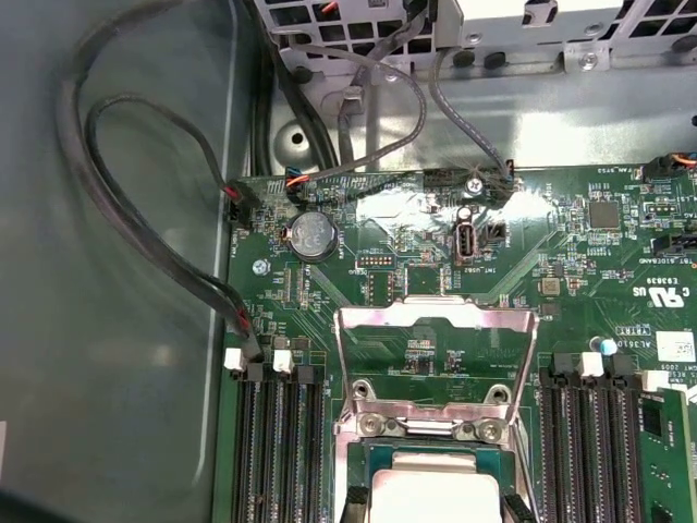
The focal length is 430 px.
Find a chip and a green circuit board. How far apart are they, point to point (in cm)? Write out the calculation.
Chip: pixel (603, 213), depth: about 17.7 cm
Green circuit board: pixel (570, 256), depth: about 17.7 cm
Gap in the image plane: about 2.3 cm
Depth gap = 17.7 - 17.7 = 0.0 cm
Distance = sqrt(gap in the image plane^2 + depth gap^2) = sqrt(2.3^2 + 0.0^2) = 2.3 cm
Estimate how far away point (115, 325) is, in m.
0.127
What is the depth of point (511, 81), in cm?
20.6
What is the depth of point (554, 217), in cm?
18.0
